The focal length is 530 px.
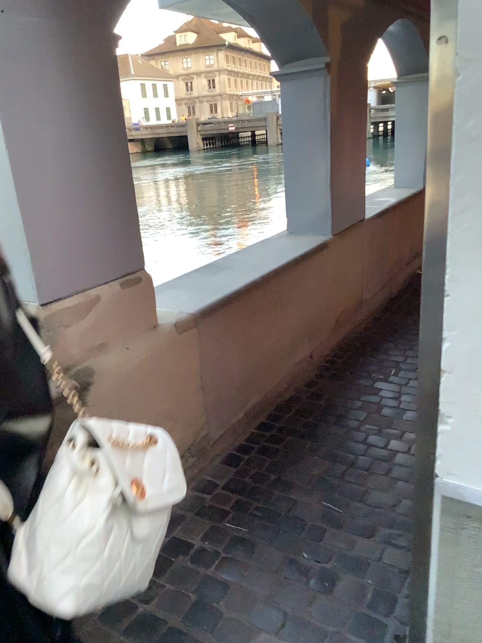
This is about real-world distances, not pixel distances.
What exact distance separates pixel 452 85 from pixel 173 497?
756 millimetres

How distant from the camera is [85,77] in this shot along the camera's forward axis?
1597 millimetres

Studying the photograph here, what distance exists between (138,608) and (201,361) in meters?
0.89

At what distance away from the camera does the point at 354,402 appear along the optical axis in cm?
271

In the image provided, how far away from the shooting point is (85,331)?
5.57 ft

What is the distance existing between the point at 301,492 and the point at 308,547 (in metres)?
0.29

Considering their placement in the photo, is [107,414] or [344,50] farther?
[344,50]

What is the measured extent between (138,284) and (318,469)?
1.06 metres

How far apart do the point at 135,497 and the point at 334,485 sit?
148cm

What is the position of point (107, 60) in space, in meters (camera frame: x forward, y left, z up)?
(1.64, 0.40, 0.78)

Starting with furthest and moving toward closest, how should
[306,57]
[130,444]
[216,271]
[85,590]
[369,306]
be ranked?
[369,306], [306,57], [216,271], [130,444], [85,590]

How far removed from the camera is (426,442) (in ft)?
3.20

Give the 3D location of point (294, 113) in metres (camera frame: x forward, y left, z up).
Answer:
(3.11, -0.31, 1.17)

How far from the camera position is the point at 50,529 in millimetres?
711

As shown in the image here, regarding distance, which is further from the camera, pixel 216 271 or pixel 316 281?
pixel 316 281

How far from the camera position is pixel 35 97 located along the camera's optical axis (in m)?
1.46

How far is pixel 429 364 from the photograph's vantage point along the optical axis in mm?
935

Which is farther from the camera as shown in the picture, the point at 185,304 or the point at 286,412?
the point at 286,412

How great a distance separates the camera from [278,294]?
2654mm

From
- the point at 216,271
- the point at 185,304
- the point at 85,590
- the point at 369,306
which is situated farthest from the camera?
the point at 369,306

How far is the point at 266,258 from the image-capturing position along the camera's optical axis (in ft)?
9.25

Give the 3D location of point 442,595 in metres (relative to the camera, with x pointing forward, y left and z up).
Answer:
(1.08, -0.41, -0.57)

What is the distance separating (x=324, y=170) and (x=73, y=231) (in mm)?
1893
